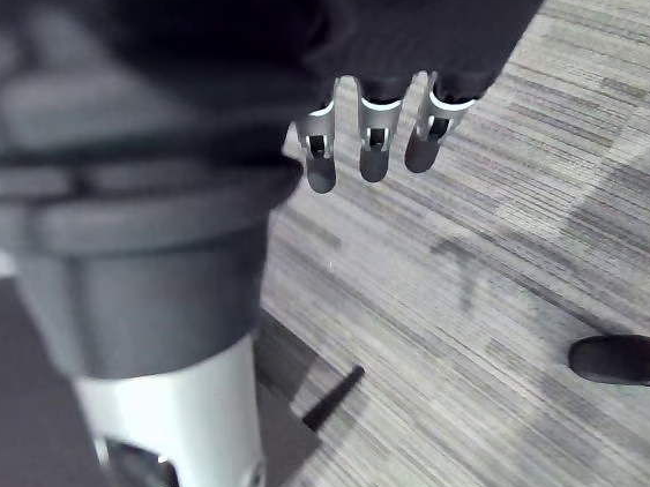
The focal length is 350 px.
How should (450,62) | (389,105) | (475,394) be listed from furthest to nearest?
(475,394), (389,105), (450,62)

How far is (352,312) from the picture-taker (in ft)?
2.349

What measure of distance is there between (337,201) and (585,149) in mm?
427

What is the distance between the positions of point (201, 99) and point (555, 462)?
712 mm

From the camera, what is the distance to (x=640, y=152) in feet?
1.572

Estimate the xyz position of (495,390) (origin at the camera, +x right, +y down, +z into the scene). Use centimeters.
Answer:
(28.7, 24.8, 57.7)

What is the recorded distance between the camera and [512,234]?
22.11 inches

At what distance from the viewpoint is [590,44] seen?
0.519 m

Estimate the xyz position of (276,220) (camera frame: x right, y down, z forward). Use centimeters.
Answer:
(-11.2, -5.2, 81.2)

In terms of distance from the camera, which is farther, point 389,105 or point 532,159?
point 532,159

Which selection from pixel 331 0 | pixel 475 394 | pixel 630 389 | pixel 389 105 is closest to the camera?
pixel 331 0

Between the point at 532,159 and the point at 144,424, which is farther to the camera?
the point at 532,159

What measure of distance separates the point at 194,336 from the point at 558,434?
0.666 m

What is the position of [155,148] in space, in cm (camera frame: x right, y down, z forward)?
(-2.4, -1.4, 5.1)

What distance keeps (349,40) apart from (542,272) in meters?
0.588

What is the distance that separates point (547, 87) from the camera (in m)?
0.546

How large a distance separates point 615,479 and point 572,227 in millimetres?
377

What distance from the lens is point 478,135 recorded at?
1.954 ft

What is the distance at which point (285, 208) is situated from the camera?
799 mm

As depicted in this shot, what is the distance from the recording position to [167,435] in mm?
69

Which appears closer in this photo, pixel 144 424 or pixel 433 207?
pixel 144 424

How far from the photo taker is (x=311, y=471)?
75.9 centimetres

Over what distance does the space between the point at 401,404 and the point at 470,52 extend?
2.284 feet
